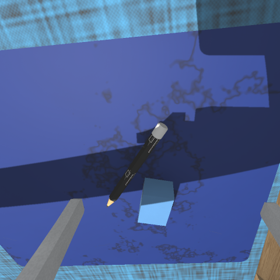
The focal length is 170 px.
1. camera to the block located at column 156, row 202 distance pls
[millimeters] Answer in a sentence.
Measured from the camera, the block located at column 156, row 202 is 180mm away.
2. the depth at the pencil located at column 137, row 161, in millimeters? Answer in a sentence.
From the viewpoint of this photo, the pencil located at column 137, row 161 is 176mm away.
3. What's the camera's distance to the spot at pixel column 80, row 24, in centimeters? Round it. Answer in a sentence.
The distance from the camera to the spot at pixel column 80, row 24 is 13cm.
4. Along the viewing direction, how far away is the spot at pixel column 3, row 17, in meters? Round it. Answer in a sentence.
The z-distance from the camera to the spot at pixel column 3, row 17 is 0.14m.
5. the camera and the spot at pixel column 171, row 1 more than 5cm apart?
yes
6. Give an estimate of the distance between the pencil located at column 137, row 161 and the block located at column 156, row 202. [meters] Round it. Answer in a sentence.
From the pencil located at column 137, row 161 to the block located at column 156, row 202 it is 0.05m.
